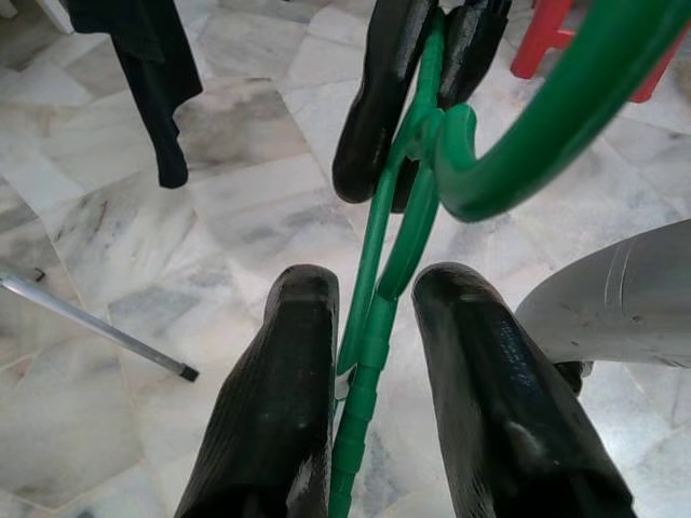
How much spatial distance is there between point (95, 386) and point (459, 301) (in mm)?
953

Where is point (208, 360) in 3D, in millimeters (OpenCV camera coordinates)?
(-277, 200, 848)

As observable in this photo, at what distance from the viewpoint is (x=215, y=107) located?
3.723 ft

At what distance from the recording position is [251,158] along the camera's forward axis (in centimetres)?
105.4

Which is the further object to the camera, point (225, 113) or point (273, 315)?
point (225, 113)

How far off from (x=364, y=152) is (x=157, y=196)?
102.1 cm

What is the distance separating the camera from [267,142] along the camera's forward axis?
107.2 centimetres

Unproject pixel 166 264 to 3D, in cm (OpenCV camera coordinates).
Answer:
(-39.9, 1.5, 94.3)

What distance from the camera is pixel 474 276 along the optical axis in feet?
0.29

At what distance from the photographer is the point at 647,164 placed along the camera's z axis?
1.01 metres

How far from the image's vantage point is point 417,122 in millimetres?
100

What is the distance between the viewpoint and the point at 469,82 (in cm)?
12.5

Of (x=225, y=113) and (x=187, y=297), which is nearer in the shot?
(x=187, y=297)

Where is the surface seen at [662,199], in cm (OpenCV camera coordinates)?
(68.7, -13.1, 96.6)

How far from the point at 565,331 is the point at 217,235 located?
77.6 cm

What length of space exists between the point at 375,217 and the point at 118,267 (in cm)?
98.2

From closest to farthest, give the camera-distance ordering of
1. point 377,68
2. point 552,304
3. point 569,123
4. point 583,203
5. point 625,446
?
point 569,123 → point 377,68 → point 552,304 → point 625,446 → point 583,203

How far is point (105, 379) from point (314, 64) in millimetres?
920

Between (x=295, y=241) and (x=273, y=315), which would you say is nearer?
(x=273, y=315)

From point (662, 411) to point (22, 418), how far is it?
3.920 feet

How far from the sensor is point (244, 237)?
3.149 ft

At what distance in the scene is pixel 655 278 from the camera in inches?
10.81

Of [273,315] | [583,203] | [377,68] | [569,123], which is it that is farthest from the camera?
[583,203]
